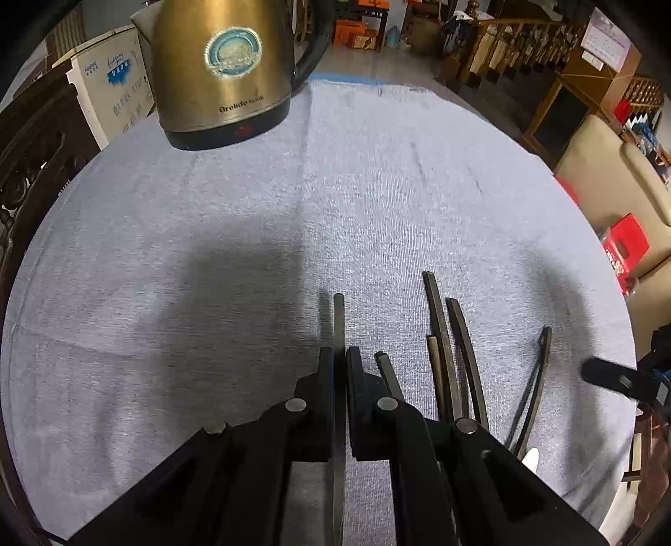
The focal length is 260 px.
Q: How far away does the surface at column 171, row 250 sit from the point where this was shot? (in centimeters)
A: 16.2 centimeters
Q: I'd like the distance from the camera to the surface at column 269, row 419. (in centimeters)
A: 6.5 centimeters
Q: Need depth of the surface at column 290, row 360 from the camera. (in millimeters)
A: 140 millimeters
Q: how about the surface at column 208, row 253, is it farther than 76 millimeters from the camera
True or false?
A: true
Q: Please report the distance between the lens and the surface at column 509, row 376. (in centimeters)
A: 14.7 centimeters
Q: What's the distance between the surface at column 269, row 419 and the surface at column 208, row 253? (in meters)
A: 0.136 meters
